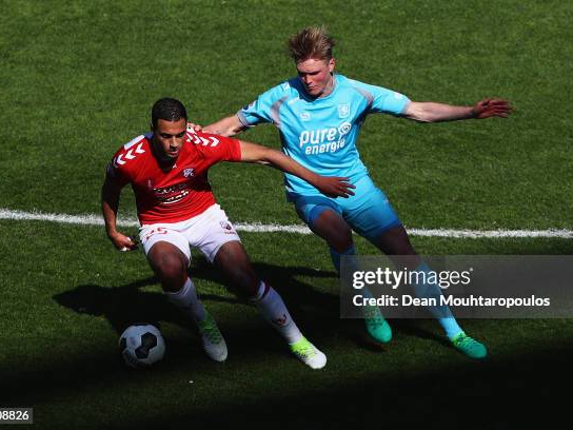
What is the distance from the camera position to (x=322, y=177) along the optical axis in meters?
19.6

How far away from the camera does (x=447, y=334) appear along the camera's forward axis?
20596mm

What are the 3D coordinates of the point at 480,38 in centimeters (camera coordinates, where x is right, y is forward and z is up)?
(303, 3672, 275)

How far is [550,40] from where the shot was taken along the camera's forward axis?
36.6m

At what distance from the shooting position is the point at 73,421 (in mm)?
17903

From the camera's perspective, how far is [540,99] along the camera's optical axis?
33.3m

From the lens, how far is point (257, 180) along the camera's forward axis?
2898cm

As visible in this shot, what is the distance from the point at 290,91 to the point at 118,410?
14.1 feet

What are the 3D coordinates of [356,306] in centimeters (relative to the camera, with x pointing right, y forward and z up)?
(65, 2188, -85)

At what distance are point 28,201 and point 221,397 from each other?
9.40m

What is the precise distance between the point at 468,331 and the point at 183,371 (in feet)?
9.58

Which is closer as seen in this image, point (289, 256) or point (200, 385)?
point (200, 385)

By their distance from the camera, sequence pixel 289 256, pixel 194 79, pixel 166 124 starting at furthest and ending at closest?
pixel 194 79 → pixel 289 256 → pixel 166 124

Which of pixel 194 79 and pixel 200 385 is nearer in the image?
pixel 200 385

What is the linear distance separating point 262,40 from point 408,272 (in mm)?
16007

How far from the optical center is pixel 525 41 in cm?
3660

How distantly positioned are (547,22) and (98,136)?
9281mm

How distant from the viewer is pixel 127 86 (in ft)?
113

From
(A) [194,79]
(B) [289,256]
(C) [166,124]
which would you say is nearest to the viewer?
(C) [166,124]

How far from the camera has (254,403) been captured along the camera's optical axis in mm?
18500

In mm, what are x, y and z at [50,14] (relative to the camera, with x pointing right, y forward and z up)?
(-3836, 38149, 3255)

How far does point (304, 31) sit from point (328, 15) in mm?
17395
